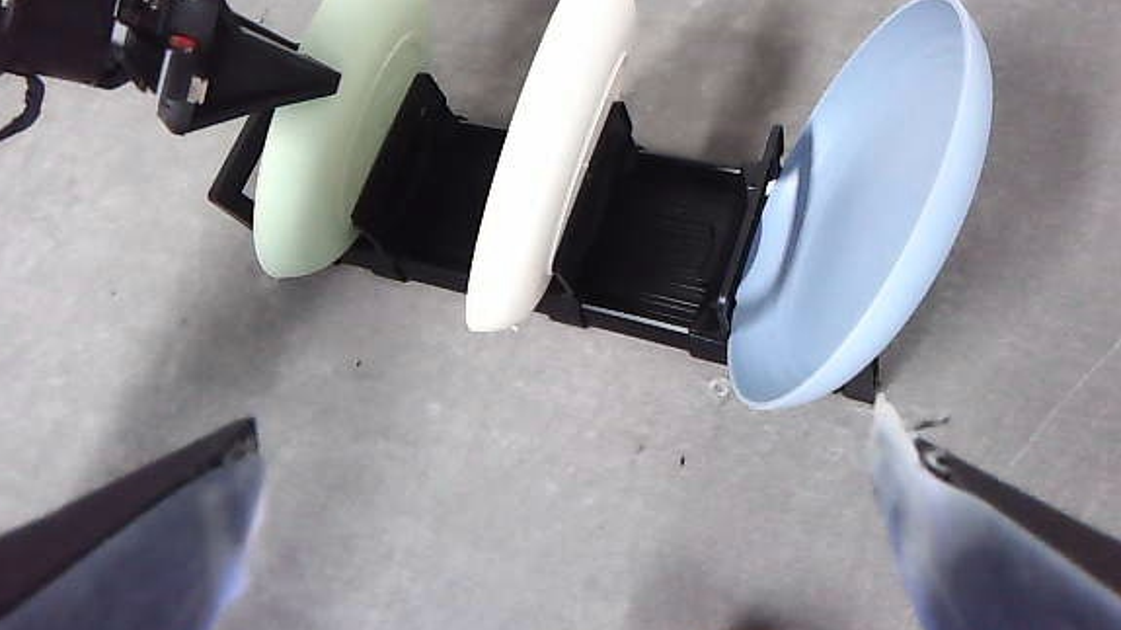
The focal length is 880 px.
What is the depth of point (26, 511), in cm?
58.0
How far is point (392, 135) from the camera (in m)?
0.52
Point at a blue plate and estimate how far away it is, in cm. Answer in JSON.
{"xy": [870, 197], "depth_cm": 41.4}
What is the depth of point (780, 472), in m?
0.46
